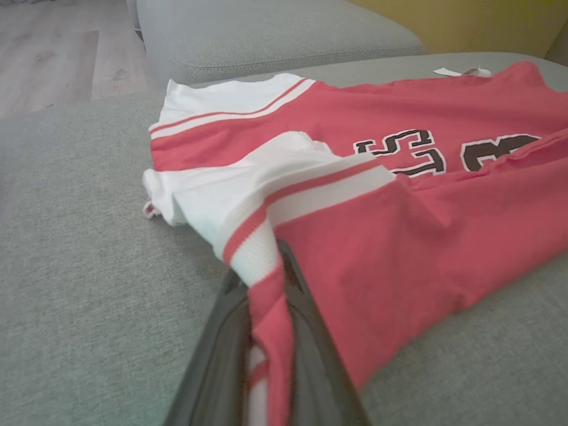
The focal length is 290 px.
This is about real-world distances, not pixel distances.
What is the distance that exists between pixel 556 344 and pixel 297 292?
0.482 feet

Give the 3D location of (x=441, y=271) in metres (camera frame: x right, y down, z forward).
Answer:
(0.076, 0.028, 0.143)

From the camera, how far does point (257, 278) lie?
7.9 cm

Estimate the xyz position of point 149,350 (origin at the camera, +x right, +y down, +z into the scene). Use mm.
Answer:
(-58, 59, 117)

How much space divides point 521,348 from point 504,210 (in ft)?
0.254

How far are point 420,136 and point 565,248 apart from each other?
11.3cm

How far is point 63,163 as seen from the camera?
7.79 inches

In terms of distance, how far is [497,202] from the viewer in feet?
0.571

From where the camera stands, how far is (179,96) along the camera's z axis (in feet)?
0.878

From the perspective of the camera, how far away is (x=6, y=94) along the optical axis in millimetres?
1085

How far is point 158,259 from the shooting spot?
14.6 centimetres

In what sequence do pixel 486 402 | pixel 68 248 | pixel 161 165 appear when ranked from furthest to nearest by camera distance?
pixel 161 165
pixel 68 248
pixel 486 402

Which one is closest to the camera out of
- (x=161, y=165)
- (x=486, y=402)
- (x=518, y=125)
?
(x=486, y=402)

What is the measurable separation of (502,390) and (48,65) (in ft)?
6.149

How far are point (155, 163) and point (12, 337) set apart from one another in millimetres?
124

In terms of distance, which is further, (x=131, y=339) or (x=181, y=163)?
(x=181, y=163)

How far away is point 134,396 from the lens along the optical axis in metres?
0.105

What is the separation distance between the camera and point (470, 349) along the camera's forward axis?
132 millimetres

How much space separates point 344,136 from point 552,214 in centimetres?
13.7

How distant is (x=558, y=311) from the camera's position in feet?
0.489

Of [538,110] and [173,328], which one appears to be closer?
[173,328]

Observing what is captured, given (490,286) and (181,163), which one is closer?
(490,286)

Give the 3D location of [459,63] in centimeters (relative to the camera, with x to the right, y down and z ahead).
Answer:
(24.5, -21.0, 42.2)
